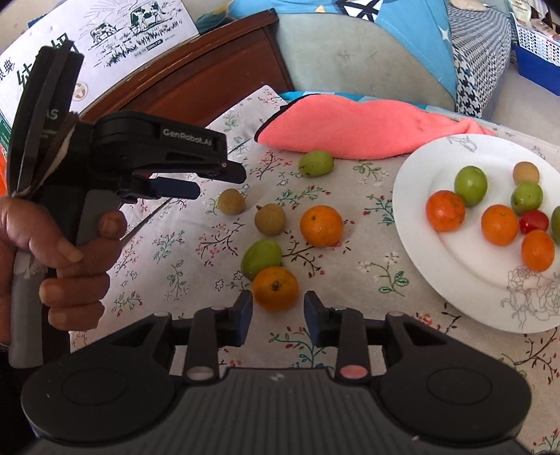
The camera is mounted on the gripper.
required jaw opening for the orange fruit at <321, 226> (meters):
0.03
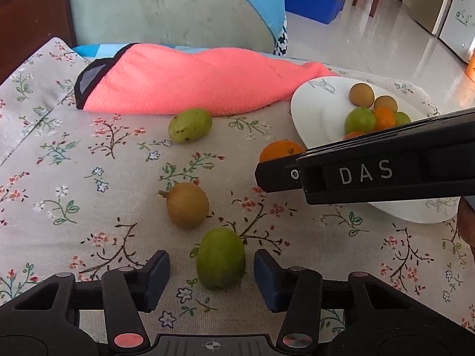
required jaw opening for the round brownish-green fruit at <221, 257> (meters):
0.03
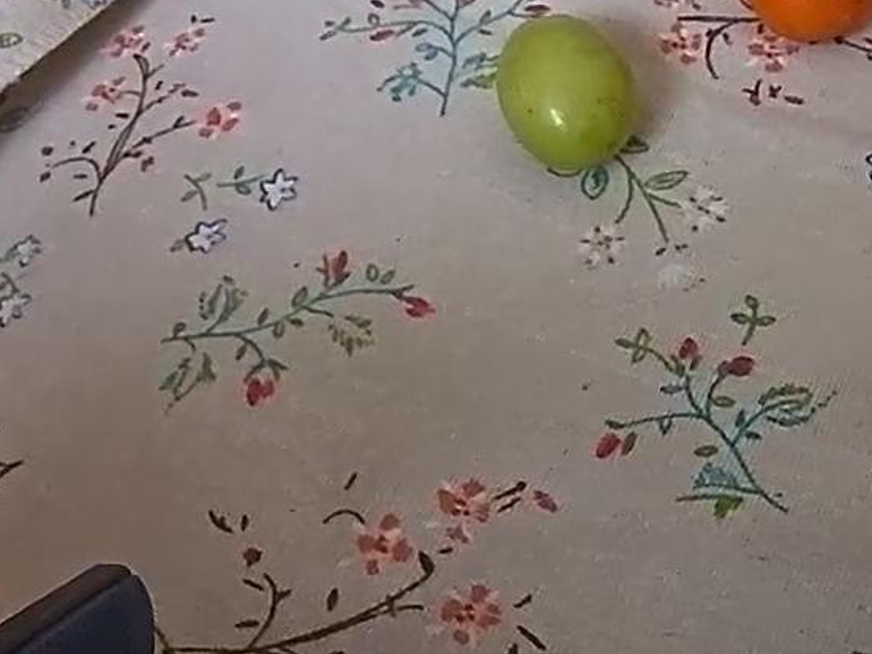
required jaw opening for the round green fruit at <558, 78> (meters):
0.03
